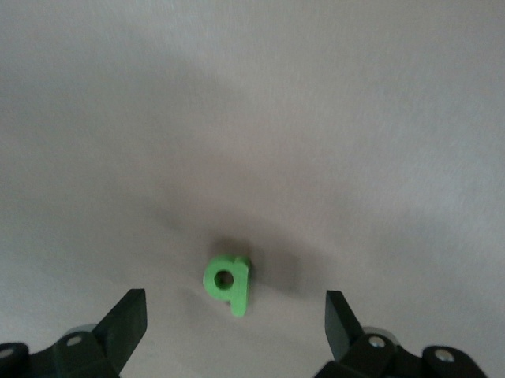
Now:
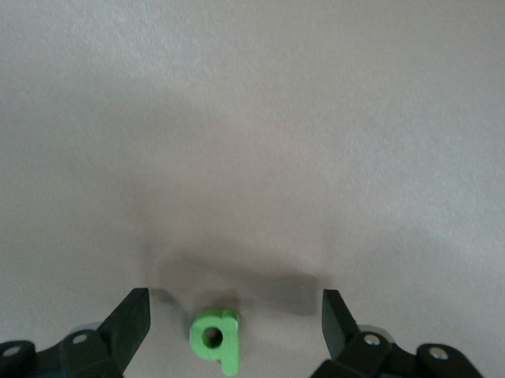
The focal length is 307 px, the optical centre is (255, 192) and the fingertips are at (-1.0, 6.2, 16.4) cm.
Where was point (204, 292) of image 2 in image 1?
[219, 239]
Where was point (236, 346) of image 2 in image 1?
[245, 291]
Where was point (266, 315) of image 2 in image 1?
[275, 269]
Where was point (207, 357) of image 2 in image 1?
[218, 297]
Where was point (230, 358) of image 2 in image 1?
[239, 301]
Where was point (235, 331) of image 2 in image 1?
[245, 277]
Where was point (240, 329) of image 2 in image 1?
[250, 275]
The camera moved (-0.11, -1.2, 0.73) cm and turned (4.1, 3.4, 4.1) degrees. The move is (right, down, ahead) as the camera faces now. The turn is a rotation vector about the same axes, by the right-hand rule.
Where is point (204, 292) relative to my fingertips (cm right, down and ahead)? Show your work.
Same point in image 1: (219, 239)
Lens distortion: small
Corrected for the turn = (219, 239) rotated by (-4.1, -3.4, -4.1) degrees = (204, 265)
Disparity in y = 265 - 292 = -27 px
Pixels from centre = 265 - 192 = 73 px
Depth = (focal length · move down - pixels from centre · move ahead) / disparity = (307 · (-1.2) - 73 · 0.73) / (-27) = (-368.4 - 53.29) / (-27) = -421.69 / (-27) = 15.6 cm
Right of the camera = (x - centre x) · depth / focal length = (204 - 255) · 15.6 / 307 = -2.6 cm
Down from the camera = (y - centre y) · depth / focal length = (292 - 192) · 15.6 / 307 = 5.1 cm
From the fingertips = (right, down, depth) - fingertips = (-2.6, 5.1, 15.6) - (-1.0, 6.2, 16.4) = (-1.6, -1.1, -0.8) cm
Between the fingers? maybe
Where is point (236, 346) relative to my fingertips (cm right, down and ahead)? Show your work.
Same point in image 1: (245, 291)
Lens distortion: small
Corrected for the turn = (245, 291) rotated by (-4.1, -3.4, -4.1) degrees = (234, 317)
Disparity in y = 317 - 346 = -29 px
Pixels from centre = 317 - 192 = 125 px
Depth = (focal length · move down - pixels from centre · move ahead) / disparity = (307 · (-1.2) - 125 · 0.73) / (-29) = (-368.4 - 91.25) / (-29) = -459.65 / (-29) = 15.8 cm
Right of the camera = (x - centre x) · depth / focal length = (236 - 255) · 15.8 / 307 = -1.0 cm
Down from the camera = (y - centre y) · depth / focal length = (346 - 192) · 15.8 / 307 = 7.9 cm
From the fingertips = (right, down, depth) - fingertips = (-1.0, 7.9, 15.8) - (-1.0, 6.2, 16.4) = (0.0, 1.7, -0.6) cm
Between the fingers? maybe
